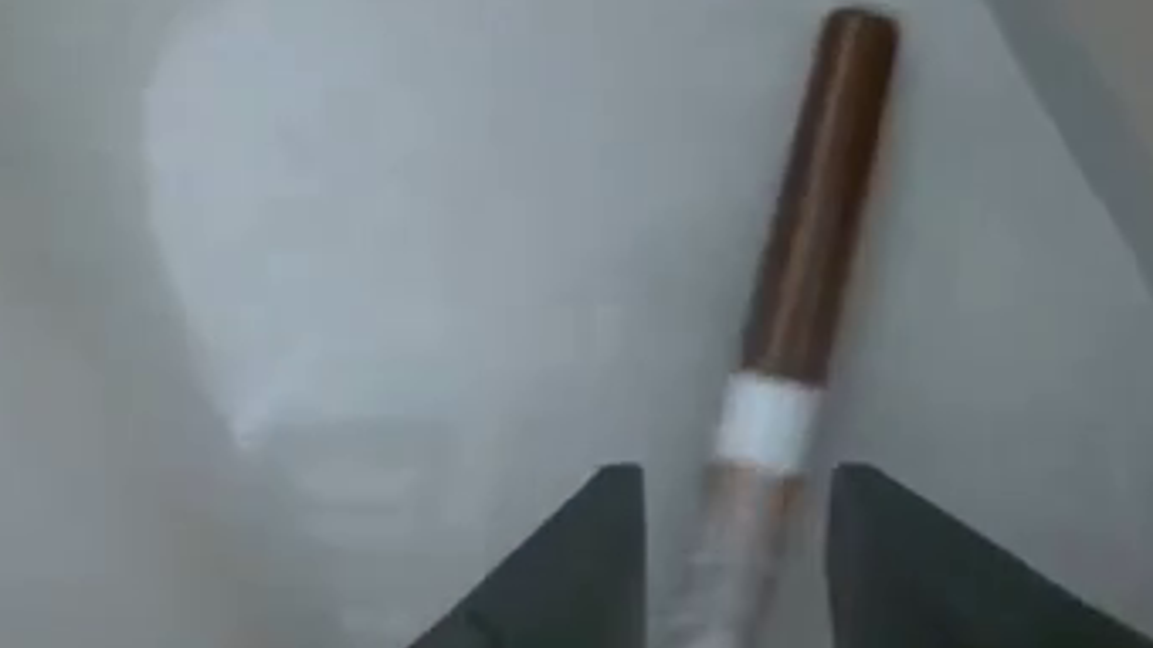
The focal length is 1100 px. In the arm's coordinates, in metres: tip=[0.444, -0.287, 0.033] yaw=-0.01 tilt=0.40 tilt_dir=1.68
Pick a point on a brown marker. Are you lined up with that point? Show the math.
Brown marker: pixel (774, 388)
Where the gripper would land: (736, 489)
Error right in the image ≈ 0.005 m
Error up in the image ≈ 0.012 m
Image right, in the arm's axes = (cos(yaw), sin(yaw)) = (cos(-0.01), sin(-0.01)) = (1.000, -0.010)
Image up, in the arm's axes = (-sin(yaw), cos(yaw)) = (0.010, 1.000)
Move = error right * image right + error up * image up = 0.005 * (1.000, -0.010) + 0.012 * (0.010, 1.000) = (0.005, 0.012) m
New position = tip + move = (0.444, -0.287) + (0.005, 0.012) = (0.449, -0.275) m
Length of the move = sqrt(0.005^2 + 0.012^2) = 0.013 m
Lined up (within 0.02 m)? 0.013 < 0.02, so yes
